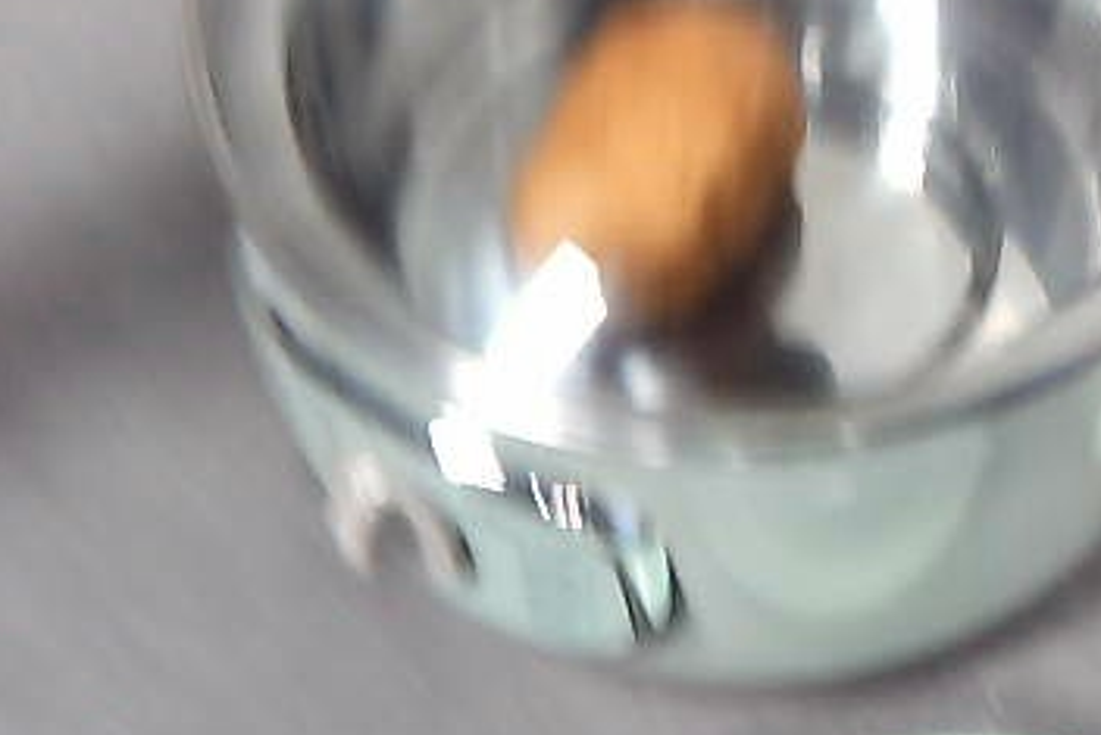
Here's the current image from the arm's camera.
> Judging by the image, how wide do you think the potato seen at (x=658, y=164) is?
About 6.0 cm, judging by the image.
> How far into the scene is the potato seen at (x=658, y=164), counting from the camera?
Somewhere near 33.1 cm.
